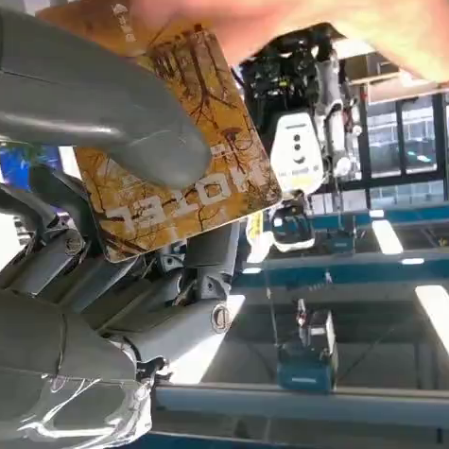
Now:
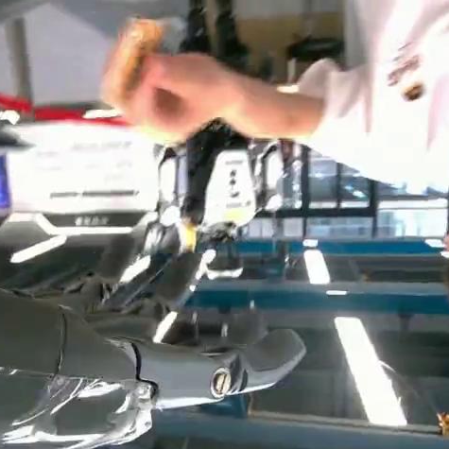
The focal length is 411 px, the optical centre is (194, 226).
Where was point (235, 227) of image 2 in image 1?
[304, 195]
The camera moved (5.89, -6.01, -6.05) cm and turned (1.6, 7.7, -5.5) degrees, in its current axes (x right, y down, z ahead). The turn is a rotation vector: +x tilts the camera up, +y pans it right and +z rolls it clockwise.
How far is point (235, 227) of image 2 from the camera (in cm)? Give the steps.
Same point in image 1: (304, 195)
Lens distortion: small
With the camera's turn undone = (304, 195) rotated by (-1.6, -7.7, 5.5) degrees = (248, 215)
Shift in x = 248 - 235 = 13 px
Pixels from centre = 248 - 194 = 54 px
Depth = (focal length * move right - pixels from centre * move ahead) / shift = (411 * 5.89 - 54 * (-6.05)) / 13 = (2420.79 - (-326.7)) / 13 = 2747.49 / 13 = 211.3 cm
